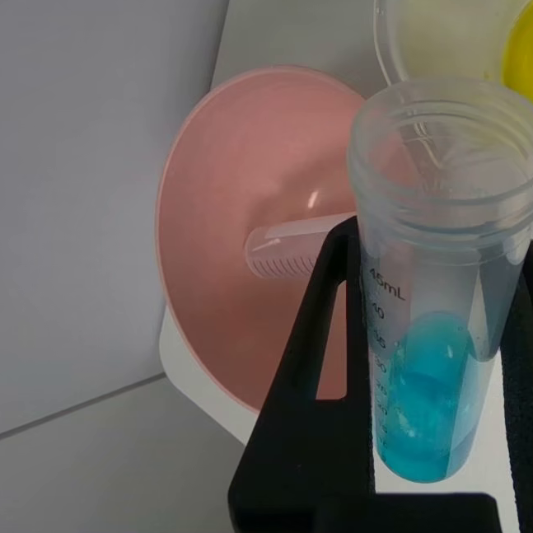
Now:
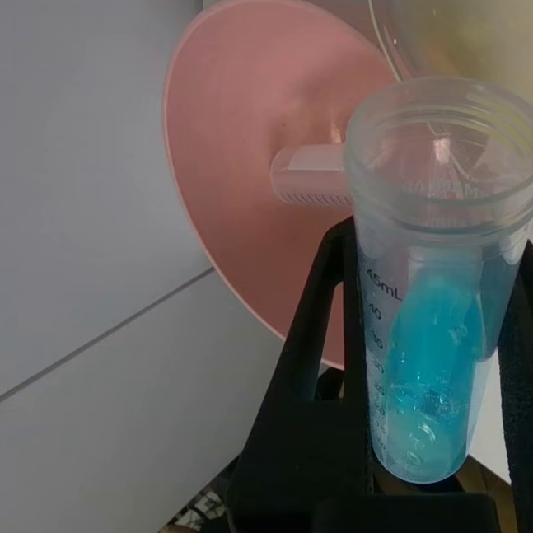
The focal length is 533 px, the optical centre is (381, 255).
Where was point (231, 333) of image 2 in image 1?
[164, 462]
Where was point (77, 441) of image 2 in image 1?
out of view
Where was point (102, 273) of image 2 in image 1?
[51, 354]
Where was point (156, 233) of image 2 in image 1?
[115, 323]
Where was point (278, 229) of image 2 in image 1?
[247, 303]
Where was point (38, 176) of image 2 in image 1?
[21, 235]
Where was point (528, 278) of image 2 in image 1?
on the gripper
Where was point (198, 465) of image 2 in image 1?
out of view
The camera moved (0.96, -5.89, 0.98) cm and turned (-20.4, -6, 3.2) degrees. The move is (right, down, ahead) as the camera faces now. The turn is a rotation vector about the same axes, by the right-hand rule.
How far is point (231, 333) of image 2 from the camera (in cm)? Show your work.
Match in image 1: (164, 462)
Lens distortion: small
Without the rotation = (164, 462) rotated by (20.4, 6, -3.2) degrees = (245, 268)
Disparity in y = 268 − 333 = -65 px
Pixels from centre = 268 − 255 = 13 px
Depth = (focal length × move down − pixels from centre × move ahead) / disparity = (533 × (-5.89) − 13 × 0.98) / (-65) = (-3139.37 − 12.74) / (-65) = -3152.11 / (-65) = 48.5 cm
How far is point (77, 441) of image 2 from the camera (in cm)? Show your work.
Match in image 1: out of view, so can't triangulate
Depth ≈ 38.1 cm
